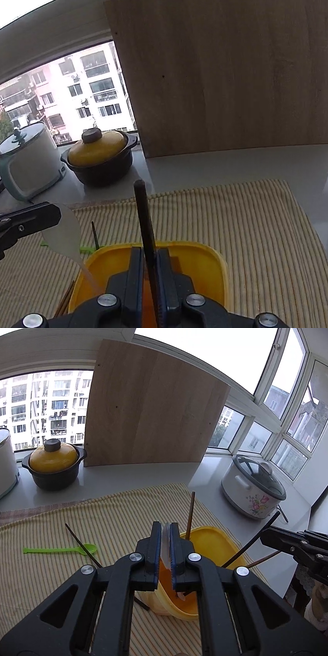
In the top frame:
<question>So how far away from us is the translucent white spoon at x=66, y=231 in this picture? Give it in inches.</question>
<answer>7.8 in or so.</answer>
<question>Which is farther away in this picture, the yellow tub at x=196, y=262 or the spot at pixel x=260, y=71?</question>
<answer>The spot at pixel x=260, y=71 is the more distant one.</answer>
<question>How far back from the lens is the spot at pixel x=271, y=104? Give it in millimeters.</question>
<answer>Somewhere near 518 mm.</answer>
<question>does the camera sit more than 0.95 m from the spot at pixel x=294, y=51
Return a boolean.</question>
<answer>False</answer>
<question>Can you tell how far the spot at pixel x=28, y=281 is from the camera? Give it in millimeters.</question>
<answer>It's roughly 356 mm from the lens.</answer>
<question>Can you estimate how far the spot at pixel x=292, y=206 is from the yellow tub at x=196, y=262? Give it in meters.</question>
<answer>Straight line: 0.274 m.</answer>
